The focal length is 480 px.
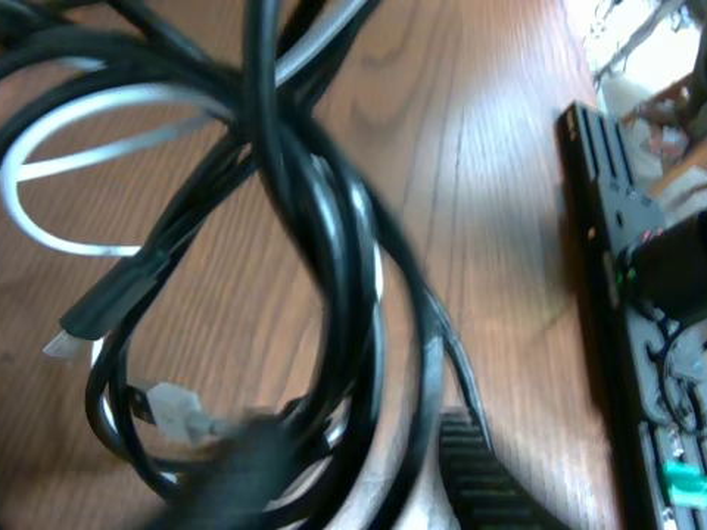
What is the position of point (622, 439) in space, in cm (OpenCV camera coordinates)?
(16.9, 11.0, 29.5)

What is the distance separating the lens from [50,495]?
18.2 centimetres

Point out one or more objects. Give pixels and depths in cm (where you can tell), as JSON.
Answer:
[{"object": "grey plug", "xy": [173, 405]}, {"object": "black rail", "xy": [609, 221], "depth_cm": 36.3}, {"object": "white cable", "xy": [78, 109]}, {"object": "black cable", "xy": [326, 221]}]

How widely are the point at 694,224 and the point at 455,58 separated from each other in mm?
257

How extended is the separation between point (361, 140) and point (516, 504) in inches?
12.09

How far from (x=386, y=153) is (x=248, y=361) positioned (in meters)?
0.18

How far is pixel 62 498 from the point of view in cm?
18.3

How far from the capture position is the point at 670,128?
1746mm

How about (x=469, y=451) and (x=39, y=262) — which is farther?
(x=39, y=262)

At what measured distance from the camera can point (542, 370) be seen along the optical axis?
30.6 centimetres

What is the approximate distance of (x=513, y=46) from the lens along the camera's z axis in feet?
1.66

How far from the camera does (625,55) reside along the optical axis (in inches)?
95.41

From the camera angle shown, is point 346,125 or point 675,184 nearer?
point 346,125

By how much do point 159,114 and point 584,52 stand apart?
20.20 inches

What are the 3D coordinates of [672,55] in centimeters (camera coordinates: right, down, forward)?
(176.3, -116.0, 259.5)

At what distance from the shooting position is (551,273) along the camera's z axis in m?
0.35

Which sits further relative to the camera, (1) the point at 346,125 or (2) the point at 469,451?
(1) the point at 346,125

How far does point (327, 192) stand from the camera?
0.297 feet
